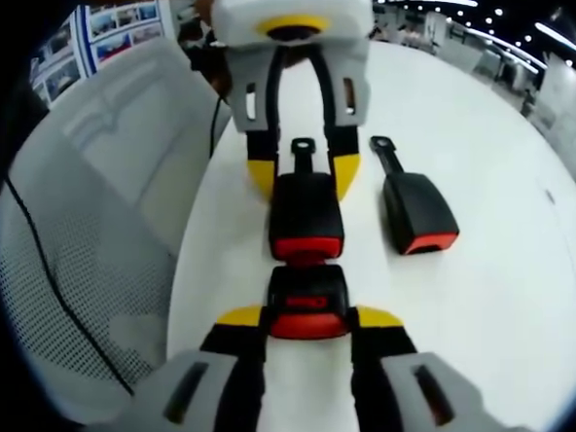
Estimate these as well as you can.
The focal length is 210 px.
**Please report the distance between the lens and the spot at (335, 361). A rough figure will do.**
4 inches

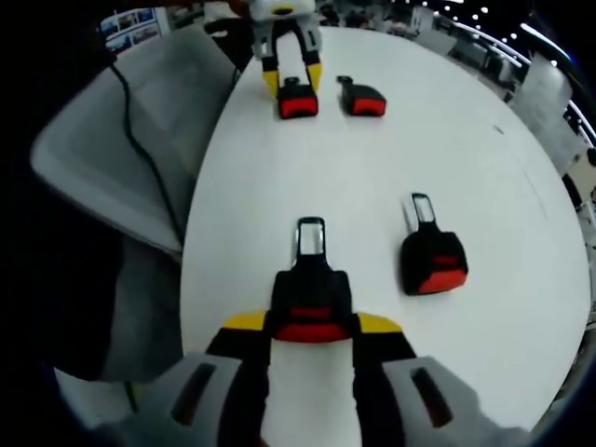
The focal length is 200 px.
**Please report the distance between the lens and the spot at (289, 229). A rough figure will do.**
6 inches

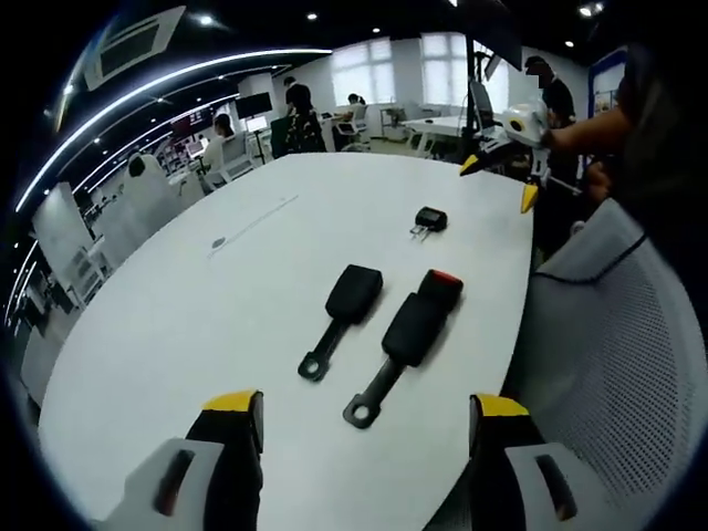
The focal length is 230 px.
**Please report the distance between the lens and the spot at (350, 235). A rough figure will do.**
16 inches

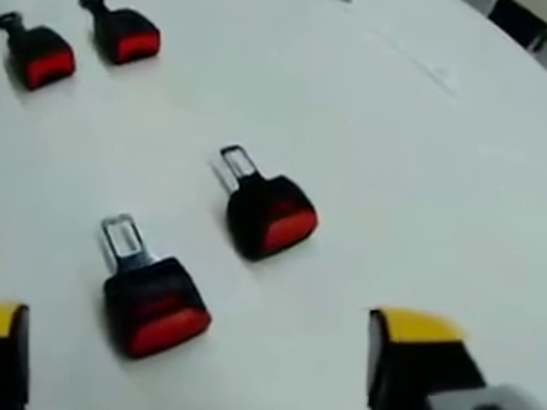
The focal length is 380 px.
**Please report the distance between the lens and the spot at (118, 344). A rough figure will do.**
8 inches

